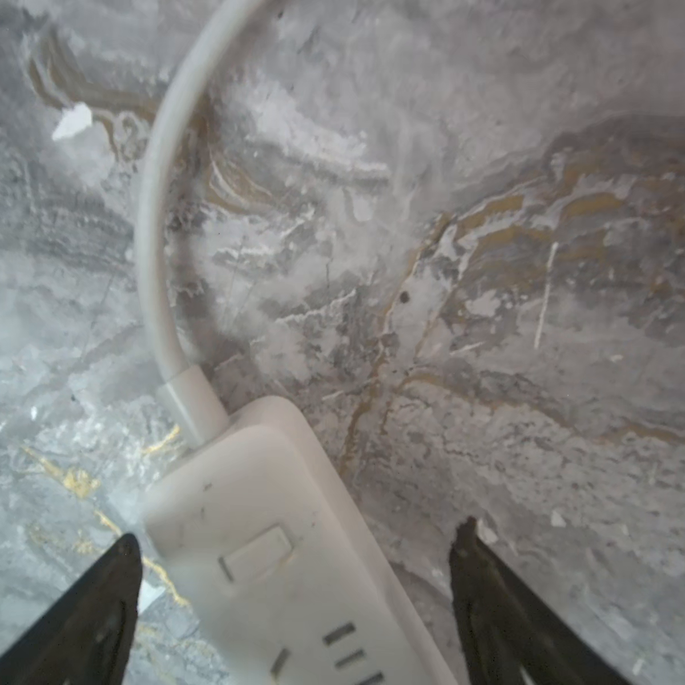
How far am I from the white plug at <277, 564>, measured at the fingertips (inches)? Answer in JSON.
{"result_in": 0.5}
